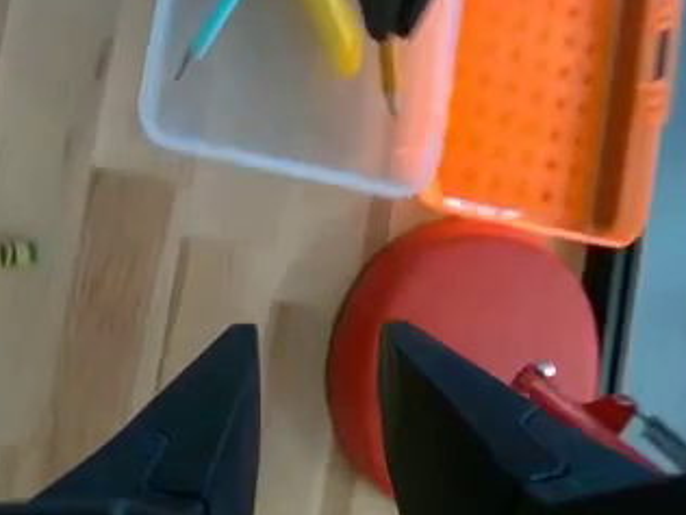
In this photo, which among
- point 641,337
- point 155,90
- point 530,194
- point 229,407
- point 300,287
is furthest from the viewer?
point 641,337

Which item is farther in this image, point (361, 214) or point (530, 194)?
point (530, 194)

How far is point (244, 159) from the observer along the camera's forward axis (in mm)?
305

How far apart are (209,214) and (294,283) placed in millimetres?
52

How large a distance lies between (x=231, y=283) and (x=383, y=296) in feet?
0.224

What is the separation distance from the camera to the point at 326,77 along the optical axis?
1.075ft

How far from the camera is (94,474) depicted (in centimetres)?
6.0

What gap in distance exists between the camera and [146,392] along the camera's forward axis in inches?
11.59

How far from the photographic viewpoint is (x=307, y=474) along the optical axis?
0.332 metres

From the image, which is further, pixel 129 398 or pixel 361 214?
pixel 361 214

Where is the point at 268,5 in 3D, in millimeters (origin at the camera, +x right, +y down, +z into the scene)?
(-35, -114, 314)

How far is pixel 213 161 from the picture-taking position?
306mm

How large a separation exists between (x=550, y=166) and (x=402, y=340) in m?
0.314

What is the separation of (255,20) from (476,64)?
120mm

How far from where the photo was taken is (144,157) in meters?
0.292

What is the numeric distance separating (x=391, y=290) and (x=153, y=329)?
0.107 m

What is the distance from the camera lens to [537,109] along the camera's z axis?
15.22 inches

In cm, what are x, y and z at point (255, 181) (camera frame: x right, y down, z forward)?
(-4.1, -3.4, 31.6)

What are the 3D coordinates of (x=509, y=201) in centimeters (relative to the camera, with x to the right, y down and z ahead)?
(8.3, -2.9, 37.6)

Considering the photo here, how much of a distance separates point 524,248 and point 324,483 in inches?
5.76

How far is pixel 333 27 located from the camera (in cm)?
32.4

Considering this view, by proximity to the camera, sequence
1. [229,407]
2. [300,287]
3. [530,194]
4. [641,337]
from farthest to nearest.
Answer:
1. [641,337]
2. [530,194]
3. [300,287]
4. [229,407]
